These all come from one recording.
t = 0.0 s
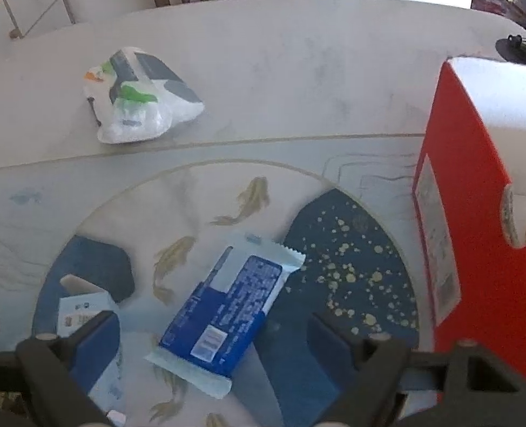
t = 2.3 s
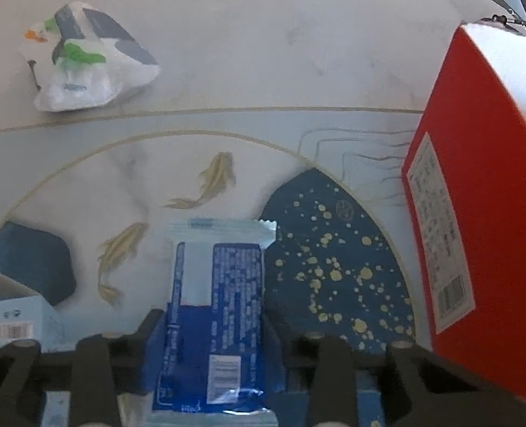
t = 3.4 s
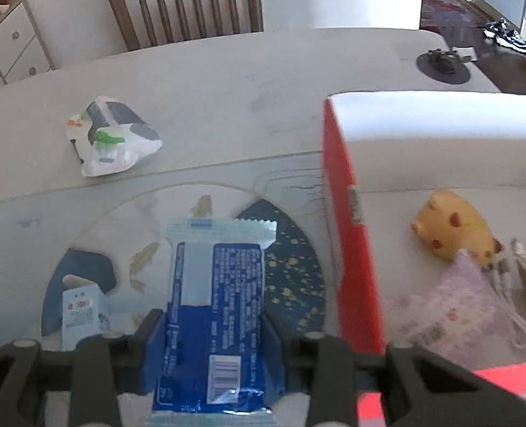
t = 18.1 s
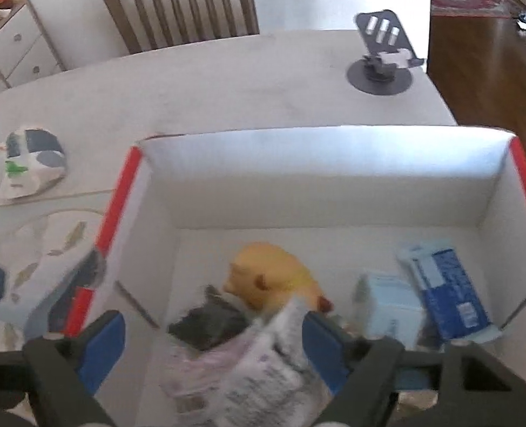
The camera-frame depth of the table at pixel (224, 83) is 50 centimetres.
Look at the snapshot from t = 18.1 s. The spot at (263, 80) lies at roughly 49 centimetres from the camera.
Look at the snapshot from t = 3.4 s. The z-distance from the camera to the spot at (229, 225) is 17 centimetres.
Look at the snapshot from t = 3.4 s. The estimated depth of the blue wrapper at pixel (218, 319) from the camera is 14 centimetres.
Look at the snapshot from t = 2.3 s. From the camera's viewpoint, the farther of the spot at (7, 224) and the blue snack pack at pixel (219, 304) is the spot at (7, 224).
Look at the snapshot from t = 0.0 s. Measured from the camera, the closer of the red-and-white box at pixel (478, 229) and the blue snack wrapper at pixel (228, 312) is the red-and-white box.
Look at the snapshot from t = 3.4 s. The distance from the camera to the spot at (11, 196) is 41 centimetres.
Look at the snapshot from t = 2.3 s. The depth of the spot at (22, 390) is 6 centimetres.
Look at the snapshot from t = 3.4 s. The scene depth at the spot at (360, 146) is 32 centimetres.
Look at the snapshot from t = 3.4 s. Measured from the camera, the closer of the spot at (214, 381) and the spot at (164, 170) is the spot at (214, 381).
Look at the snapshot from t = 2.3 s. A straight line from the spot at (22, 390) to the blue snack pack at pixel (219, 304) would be 9 centimetres long.
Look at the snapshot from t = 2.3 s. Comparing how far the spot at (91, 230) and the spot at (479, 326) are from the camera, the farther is the spot at (91, 230).
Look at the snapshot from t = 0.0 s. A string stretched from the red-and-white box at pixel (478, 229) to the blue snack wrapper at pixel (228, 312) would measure 14 centimetres.
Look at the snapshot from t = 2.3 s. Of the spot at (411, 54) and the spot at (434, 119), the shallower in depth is the spot at (434, 119).
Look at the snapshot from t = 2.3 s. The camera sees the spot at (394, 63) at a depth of 32 centimetres.
